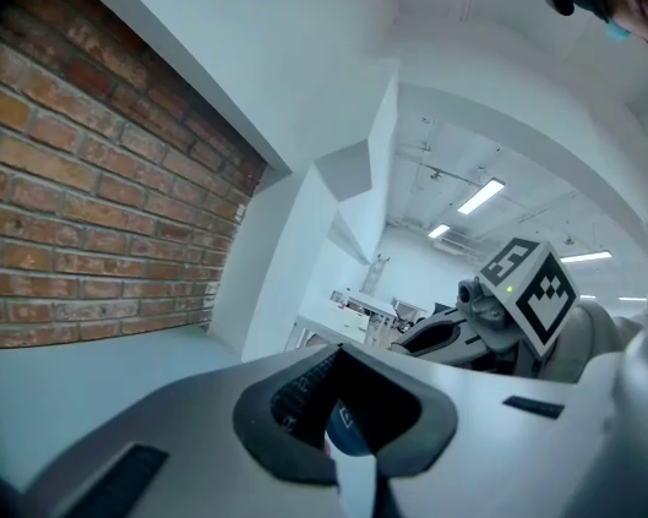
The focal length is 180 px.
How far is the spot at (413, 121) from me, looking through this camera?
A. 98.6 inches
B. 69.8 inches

B

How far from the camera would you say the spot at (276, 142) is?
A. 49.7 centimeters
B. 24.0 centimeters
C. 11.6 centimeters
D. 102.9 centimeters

A

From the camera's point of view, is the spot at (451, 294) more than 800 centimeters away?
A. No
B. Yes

A

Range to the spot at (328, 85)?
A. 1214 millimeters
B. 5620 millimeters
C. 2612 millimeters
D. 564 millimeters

D

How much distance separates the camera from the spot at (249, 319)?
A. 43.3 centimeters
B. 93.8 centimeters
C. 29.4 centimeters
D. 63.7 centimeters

D

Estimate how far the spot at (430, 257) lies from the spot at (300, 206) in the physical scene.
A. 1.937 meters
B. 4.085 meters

B

